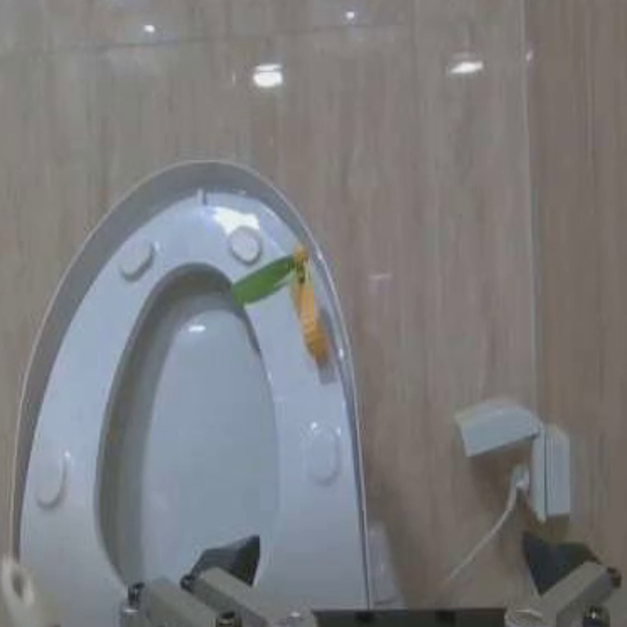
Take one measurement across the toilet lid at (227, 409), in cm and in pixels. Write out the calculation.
True size ≈ 37.1 cm
Edges: (18, 425), (355, 400)
Apparent size = √((355 - 18)² + (425 - 400)²) = 338 px
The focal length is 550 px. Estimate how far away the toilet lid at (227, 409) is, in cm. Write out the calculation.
Distance from the camera = focal length × true size / apparent size = 550 × 37.1 / 338 = 60.4 cm
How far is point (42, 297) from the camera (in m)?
0.925
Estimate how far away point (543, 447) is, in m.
0.828
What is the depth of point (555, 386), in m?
0.856
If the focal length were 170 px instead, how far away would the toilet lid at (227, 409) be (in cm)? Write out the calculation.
Distance from the camera = focal length × true size / apparent size = 170 × 37.1 / 338 = 18.7 cm
